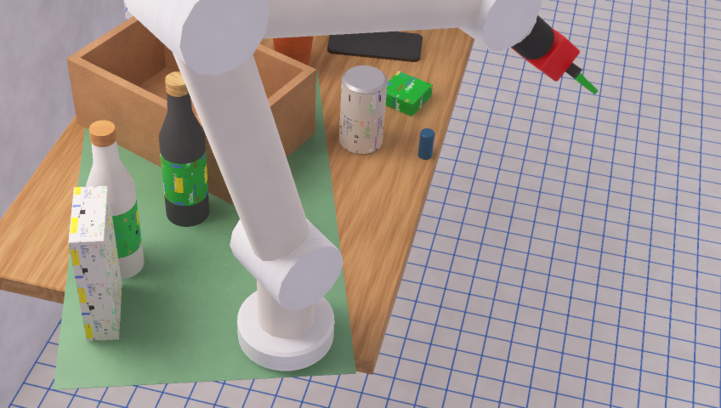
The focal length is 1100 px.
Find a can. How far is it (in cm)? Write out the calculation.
Position in the image: (362, 109)
Opposite edges: (359, 154), (365, 66)
Apparent size = sqrt((365 - 359)**2 + (154 - 66)**2) = 88 px
True size ~ 13.3 cm
Depth = focal length * true size / apparent size = 1100 * 13.3 / 88 = 166.2 cm
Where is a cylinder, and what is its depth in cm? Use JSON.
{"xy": [426, 144], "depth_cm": 162.2}
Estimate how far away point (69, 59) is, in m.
1.58
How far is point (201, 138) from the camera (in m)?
1.43
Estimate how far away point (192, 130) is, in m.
1.42
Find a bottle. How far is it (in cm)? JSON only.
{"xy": [183, 158], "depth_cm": 143.0}
